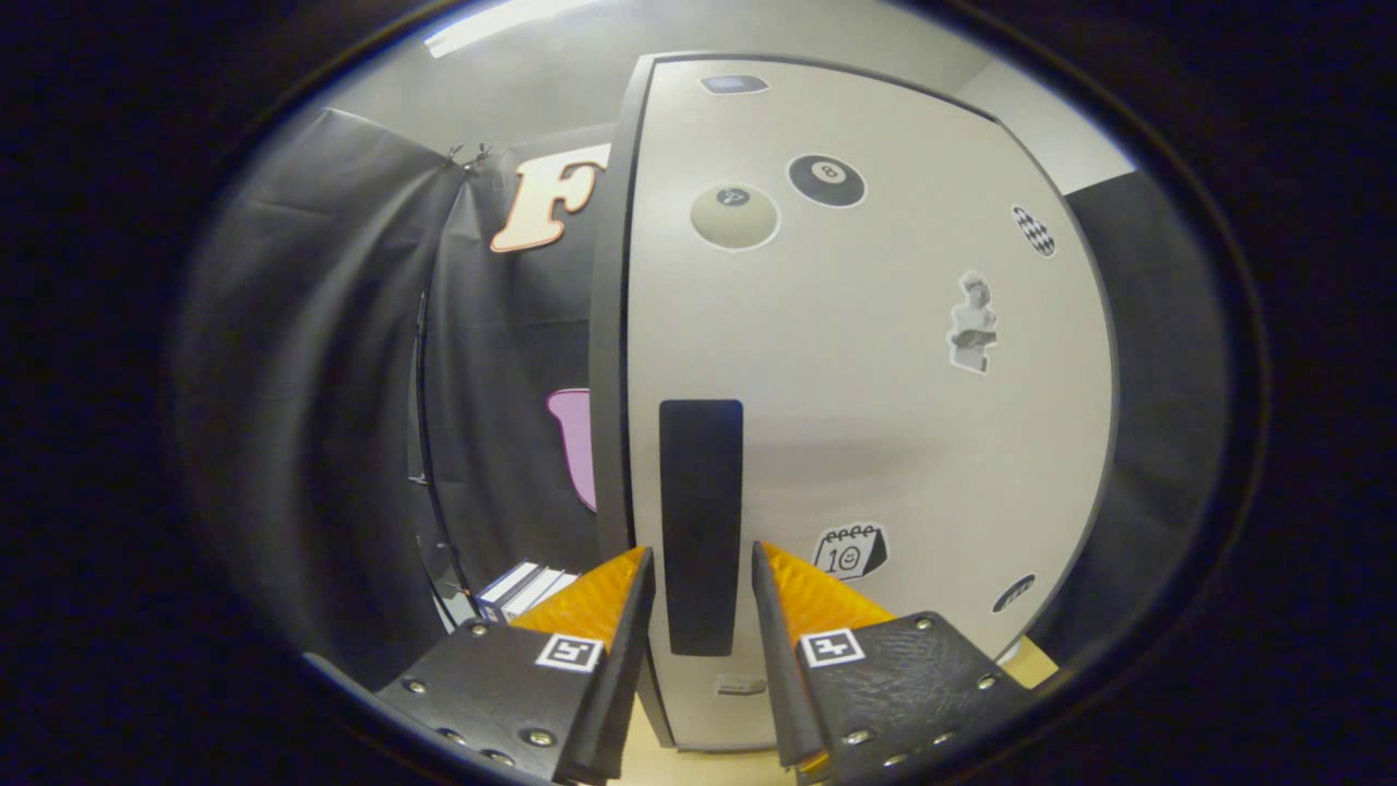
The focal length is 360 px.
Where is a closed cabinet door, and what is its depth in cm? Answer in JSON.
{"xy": [873, 437], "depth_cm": 15.0}
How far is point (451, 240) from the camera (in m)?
0.61
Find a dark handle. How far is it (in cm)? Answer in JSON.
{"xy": [701, 523], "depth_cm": 14.7}
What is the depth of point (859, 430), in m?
0.15
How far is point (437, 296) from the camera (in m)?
0.61
